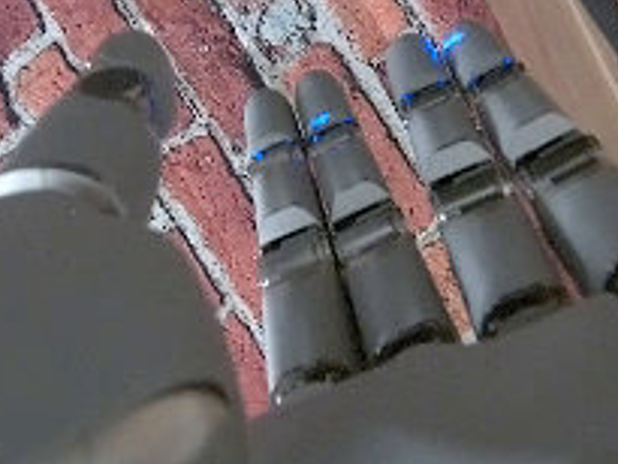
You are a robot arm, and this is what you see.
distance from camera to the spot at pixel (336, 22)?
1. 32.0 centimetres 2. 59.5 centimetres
2
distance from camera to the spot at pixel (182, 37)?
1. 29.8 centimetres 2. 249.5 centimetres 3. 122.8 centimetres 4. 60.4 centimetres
4
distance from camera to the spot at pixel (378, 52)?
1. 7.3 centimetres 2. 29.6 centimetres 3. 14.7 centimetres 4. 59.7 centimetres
4
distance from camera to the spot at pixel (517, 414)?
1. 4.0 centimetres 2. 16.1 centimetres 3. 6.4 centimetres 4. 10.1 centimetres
3
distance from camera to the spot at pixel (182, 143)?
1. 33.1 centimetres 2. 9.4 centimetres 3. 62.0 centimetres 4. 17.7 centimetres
3
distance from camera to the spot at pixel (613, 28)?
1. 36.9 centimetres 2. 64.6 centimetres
1
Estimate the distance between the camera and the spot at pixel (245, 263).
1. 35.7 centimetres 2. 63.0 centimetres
2
